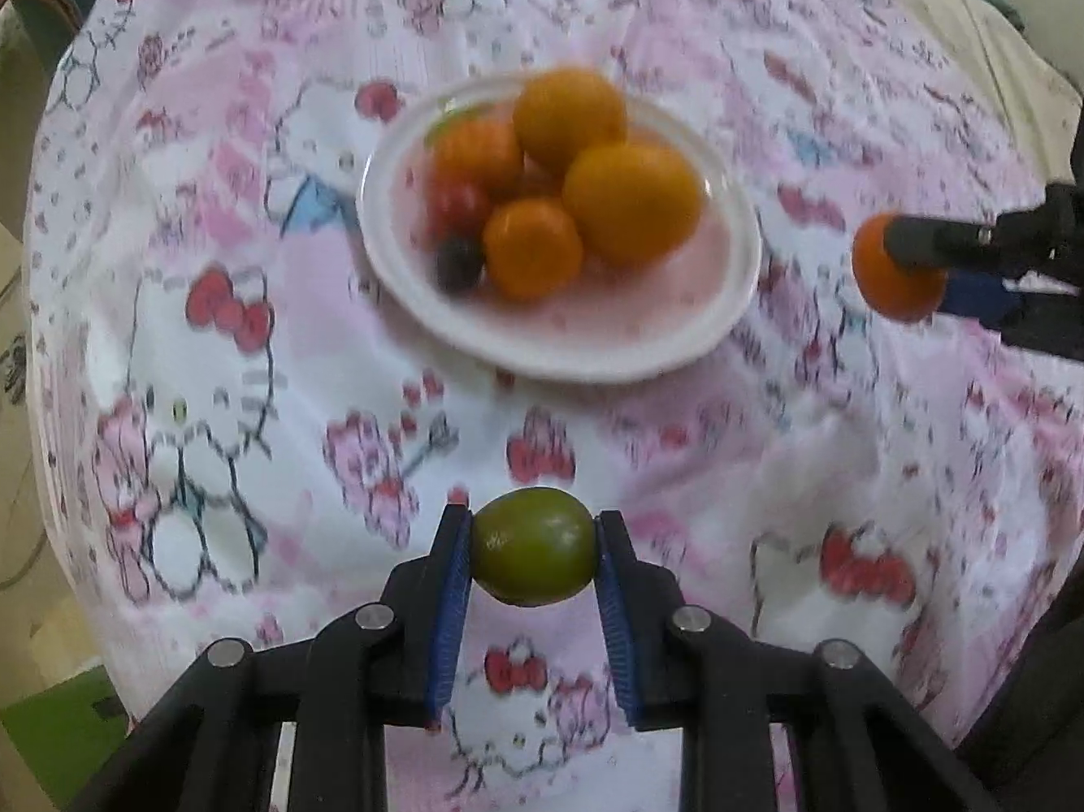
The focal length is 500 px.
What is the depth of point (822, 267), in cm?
24.9
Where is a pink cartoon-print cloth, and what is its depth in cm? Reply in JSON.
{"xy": [253, 434], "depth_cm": 16.5}
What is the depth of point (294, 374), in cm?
18.0
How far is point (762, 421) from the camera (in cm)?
21.9
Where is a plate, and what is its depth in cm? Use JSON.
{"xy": [619, 328], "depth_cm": 22.4}
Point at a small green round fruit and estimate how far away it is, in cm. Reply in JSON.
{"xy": [534, 537], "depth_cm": 11.1}
